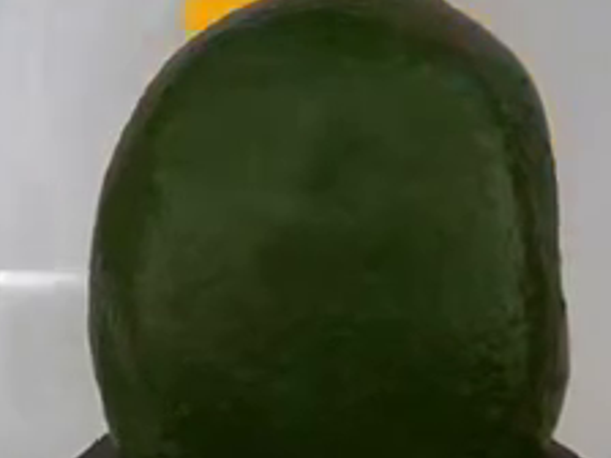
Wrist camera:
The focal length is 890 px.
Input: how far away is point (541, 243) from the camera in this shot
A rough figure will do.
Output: 9 centimetres
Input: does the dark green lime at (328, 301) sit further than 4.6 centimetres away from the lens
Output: Yes
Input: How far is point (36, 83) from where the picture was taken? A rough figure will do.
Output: 26 centimetres
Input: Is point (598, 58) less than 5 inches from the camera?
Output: No
